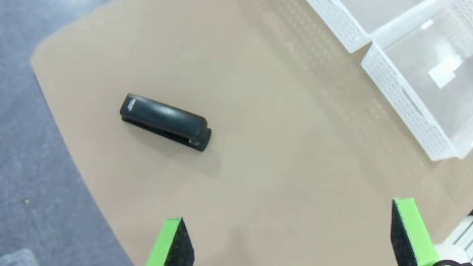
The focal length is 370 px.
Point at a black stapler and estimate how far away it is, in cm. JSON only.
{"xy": [184, 127], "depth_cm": 43.3}
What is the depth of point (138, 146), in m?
0.471
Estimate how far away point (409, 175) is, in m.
0.520
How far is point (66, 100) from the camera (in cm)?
47.3
